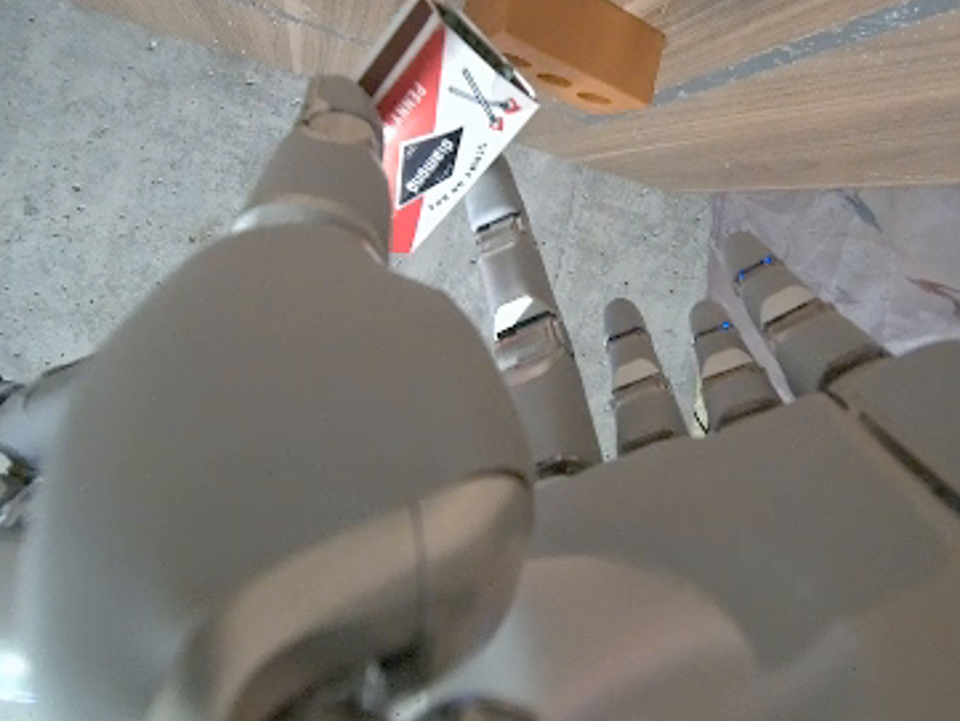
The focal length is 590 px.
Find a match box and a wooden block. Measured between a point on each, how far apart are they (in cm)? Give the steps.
Match box: pixel (437, 126), depth: about 13.0 cm
Wooden block: pixel (565, 27), depth: about 29.4 cm
Difference in the image plane: about 9.2 cm
Depth difference = 29.4 - 13.0 = 16.4 cm
Total distance = sqrt(difference in the image plane^2 + depth difference^2) = sqrt(9.2^2 + 16.4^2) = 18.8 cm
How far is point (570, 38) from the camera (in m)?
0.297
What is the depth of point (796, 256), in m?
0.630
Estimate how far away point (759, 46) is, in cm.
31.8
